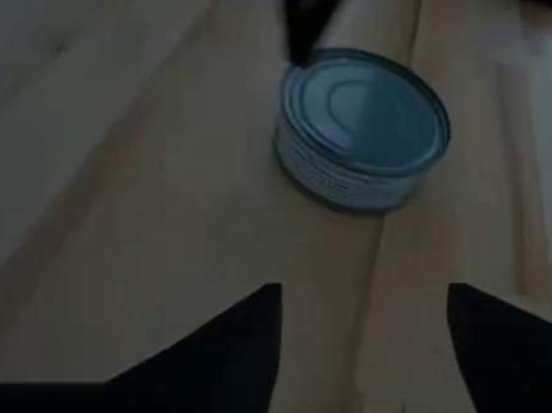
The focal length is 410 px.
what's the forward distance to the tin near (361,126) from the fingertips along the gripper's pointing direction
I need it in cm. 10.0 cm
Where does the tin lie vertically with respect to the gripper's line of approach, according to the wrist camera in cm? up: 3.3 cm
